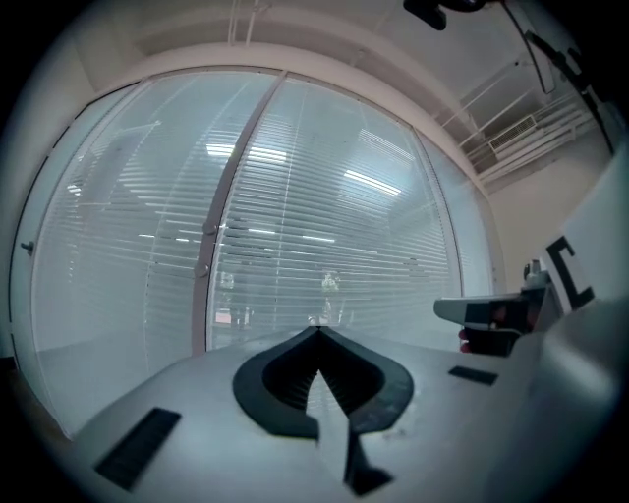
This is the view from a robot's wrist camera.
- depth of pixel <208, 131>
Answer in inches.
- 14.8 in
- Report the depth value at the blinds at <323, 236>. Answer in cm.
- 42.9 cm
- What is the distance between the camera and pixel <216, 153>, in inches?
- 14.5 in
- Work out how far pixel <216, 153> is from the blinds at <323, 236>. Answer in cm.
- 43.6 cm
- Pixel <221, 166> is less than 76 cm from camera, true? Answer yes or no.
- yes
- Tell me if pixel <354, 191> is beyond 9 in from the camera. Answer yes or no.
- yes
